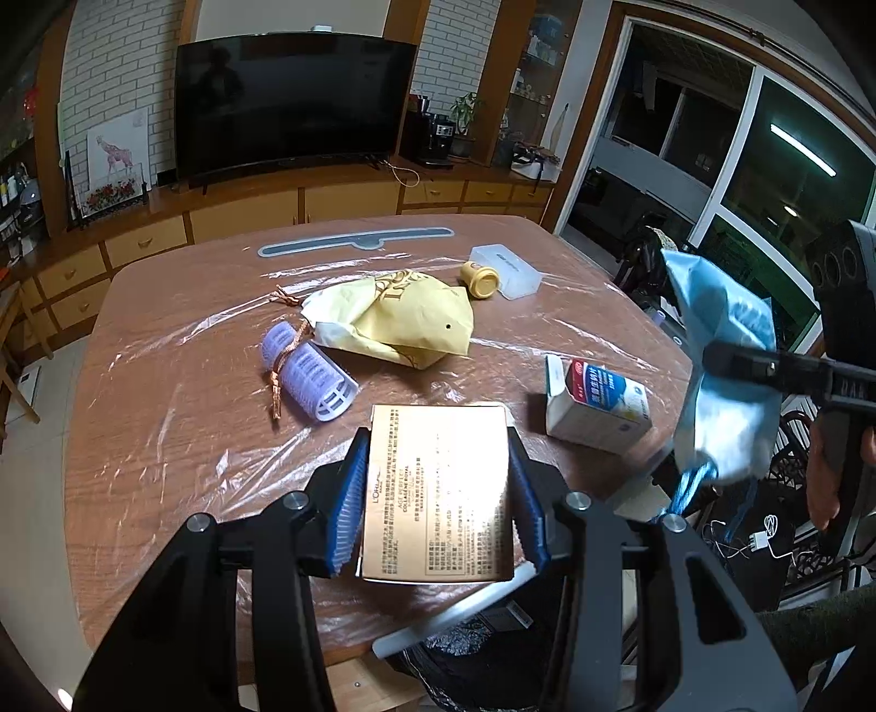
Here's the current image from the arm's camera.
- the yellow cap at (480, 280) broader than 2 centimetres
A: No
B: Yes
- B: Yes
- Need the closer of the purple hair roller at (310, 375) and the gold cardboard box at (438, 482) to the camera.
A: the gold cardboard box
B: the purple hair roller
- A: the gold cardboard box
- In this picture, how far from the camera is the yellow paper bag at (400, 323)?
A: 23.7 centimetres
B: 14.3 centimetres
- A: 23.7 centimetres
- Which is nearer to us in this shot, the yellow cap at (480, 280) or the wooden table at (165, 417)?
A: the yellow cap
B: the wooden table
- B: the wooden table
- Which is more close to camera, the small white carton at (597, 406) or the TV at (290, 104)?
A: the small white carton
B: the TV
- A: the small white carton
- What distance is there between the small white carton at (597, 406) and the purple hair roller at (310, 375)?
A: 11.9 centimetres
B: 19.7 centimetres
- B: 19.7 centimetres
